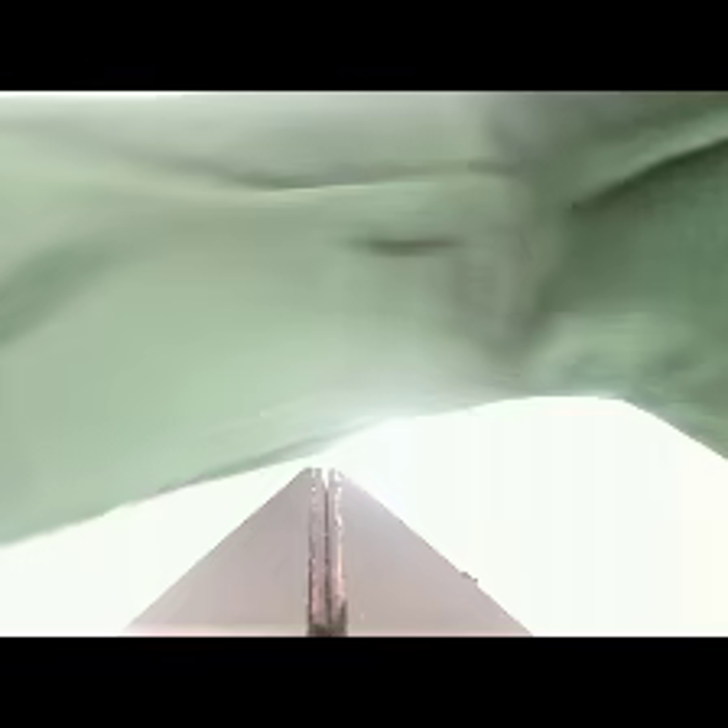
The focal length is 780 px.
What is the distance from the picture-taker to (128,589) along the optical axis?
0.326 m
